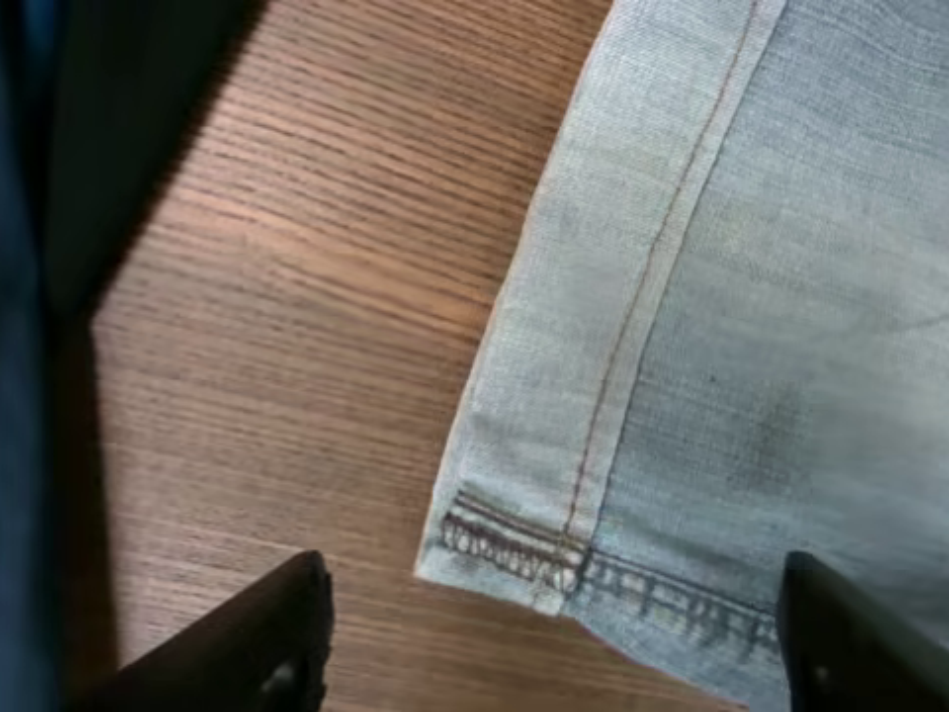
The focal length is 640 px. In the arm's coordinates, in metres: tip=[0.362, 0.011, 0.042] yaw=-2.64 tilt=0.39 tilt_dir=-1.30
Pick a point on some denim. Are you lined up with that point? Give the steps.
Denim: at (833, 356)
Spot straight below the gripper: (534, 484)
Gap right in the image ≈ 0.072 m
Gap up in the image ≈ 0.030 m
Image right, in the arm's axes = (cos(yaw), sin(yaw)) = (cos(-2.64), sin(-2.64)) = (-0.877, -0.481)
Image up, in the arm's axes = (-sin(yaw), cos(yaw)) = (0.481, -0.877)
Move = gap right × image right + gap up × image up = 0.072 × (-0.877, -0.481) + 0.030 × (0.481, -0.877) = (-0.049, -0.061) m
Goal = tip + move = (0.362, 0.011) + (-0.049, -0.061) = (0.313, -0.050) m
Distance to move = √((-0.049)² + (-0.061)²) = 0.078 m
Lined up (within 0.02 m)? 0.078 ≥ 0.02, so no
